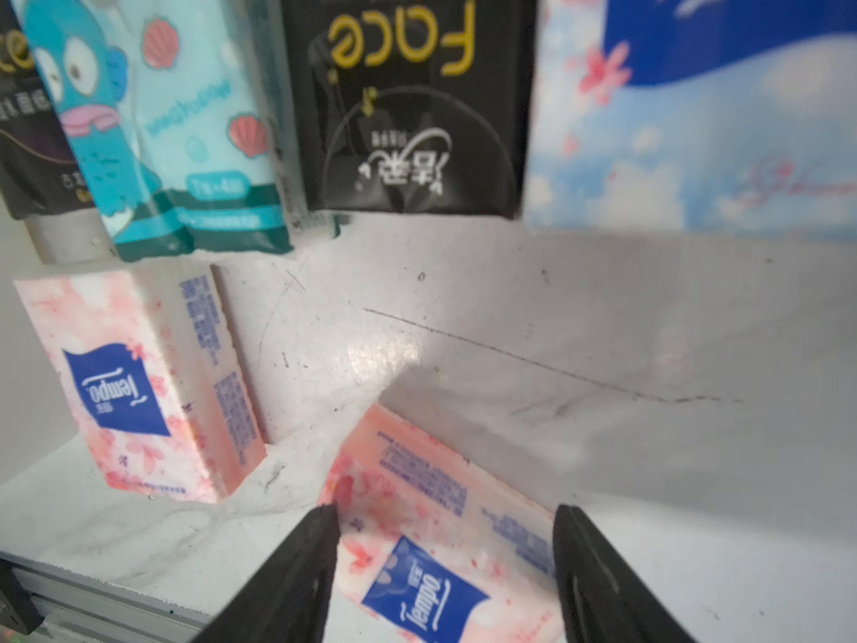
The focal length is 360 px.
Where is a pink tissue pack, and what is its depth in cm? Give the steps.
Location: (129, 324)
Endpoints: (108, 262), (180, 499)
Size in the image = √((180 − 108)² + (499 − 262)²) = 248 px
Real size ≈ 7.2 cm
Depth = focal length × real size ÷ size in the image = 360 × 7.2 ÷ 248 = 10.5 cm
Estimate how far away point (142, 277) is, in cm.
9.5
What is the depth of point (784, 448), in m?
0.086
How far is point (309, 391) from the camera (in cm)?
12.4
